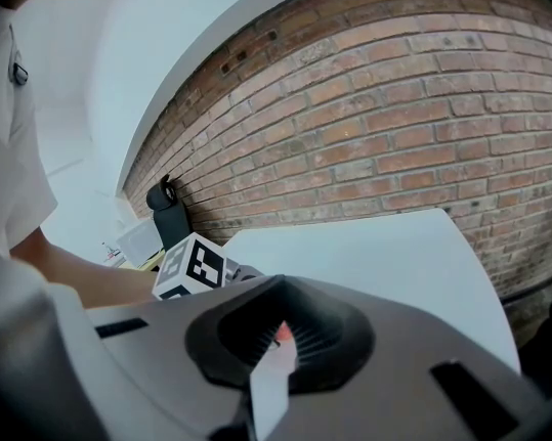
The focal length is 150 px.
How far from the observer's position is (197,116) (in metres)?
0.52

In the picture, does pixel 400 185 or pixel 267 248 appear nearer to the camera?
pixel 400 185

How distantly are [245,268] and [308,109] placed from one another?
0.41 m

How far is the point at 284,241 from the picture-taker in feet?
1.75

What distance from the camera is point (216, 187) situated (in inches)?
26.57

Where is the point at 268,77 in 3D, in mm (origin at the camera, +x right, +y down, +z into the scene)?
(-31, -409, 338)

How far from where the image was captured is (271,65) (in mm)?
315

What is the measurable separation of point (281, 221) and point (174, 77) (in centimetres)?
66.0

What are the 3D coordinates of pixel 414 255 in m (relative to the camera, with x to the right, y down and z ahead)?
(0.287, 0.082, 0.252)

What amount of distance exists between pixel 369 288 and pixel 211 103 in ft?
2.38

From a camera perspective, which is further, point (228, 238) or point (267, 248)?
point (228, 238)

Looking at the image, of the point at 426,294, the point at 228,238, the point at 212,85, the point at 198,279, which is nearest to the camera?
the point at 198,279

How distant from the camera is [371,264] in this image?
0.30 metres

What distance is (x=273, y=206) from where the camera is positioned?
0.58 m

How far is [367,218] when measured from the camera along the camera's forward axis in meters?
0.43

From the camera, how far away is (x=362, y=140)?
0.33 metres

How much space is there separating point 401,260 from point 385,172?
0.769 ft

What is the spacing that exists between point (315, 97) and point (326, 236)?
40.0 cm

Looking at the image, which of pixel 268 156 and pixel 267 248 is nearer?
pixel 268 156

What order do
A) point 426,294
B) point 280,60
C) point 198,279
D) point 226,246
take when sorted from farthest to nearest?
point 226,246, point 280,60, point 426,294, point 198,279

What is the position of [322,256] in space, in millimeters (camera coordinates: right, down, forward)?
(120, 96, 395)

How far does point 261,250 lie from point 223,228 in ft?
1.16

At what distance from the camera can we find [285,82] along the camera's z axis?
0.33m
